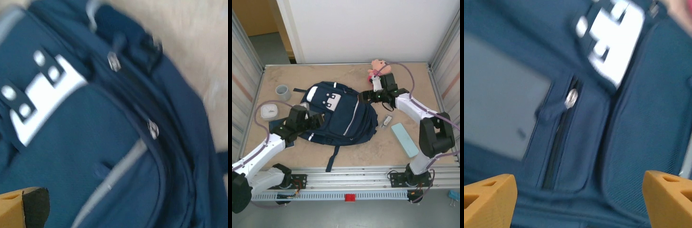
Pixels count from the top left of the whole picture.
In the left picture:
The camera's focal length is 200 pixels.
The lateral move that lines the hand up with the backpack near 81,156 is 6.1 cm to the left.
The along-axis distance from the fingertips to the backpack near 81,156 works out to 8.9 cm.
